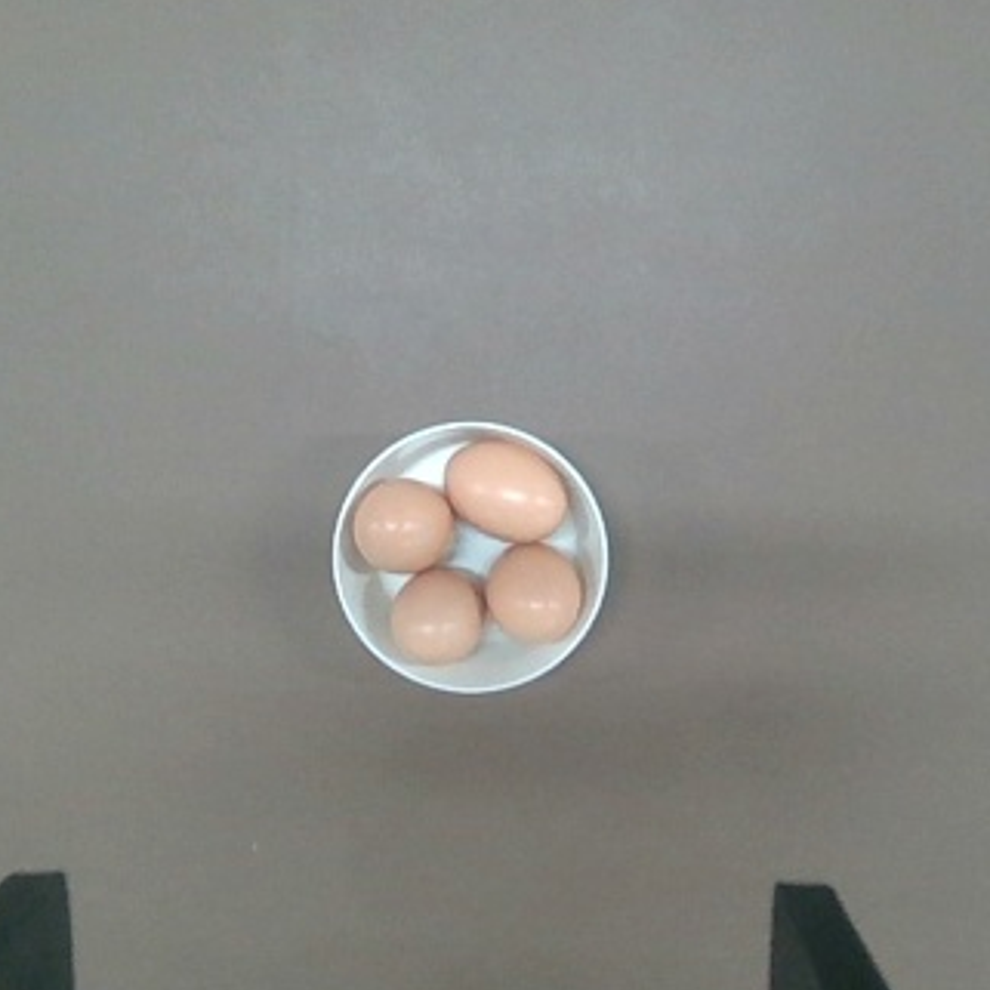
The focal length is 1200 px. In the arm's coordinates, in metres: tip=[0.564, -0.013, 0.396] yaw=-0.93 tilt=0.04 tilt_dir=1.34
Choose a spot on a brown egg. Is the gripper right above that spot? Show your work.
Brown egg: pixel (535, 581)
Spot straight below the gripper: (498, 540)
Offset right in the picture ≈ 0.015 m
Offset up in the picture ≈ -0.016 m
Picture right, in the arm's axes = (cos(yaw), sin(yaw)) = (cos(-0.93), sin(-0.93)) = (0.598, -0.802)
Picture up, in the arm's axes = (-sin(yaw), cos(yaw)) = (0.802, 0.598)
Move = offset right * picture right + offset up * picture up = 0.015 * (0.598, -0.802) + (-0.016) * (0.802, 0.598) = (-0.004, -0.022) m
Goal = tip + move = (0.564, -0.013) + (-0.004, -0.022) = (0.560, -0.035) m
Distance to move = sqrt((-0.004)^2 + (-0.022)^2) = 0.022 m
Lined up (within 0.02 m)? 0.022 >= 0.02, so no
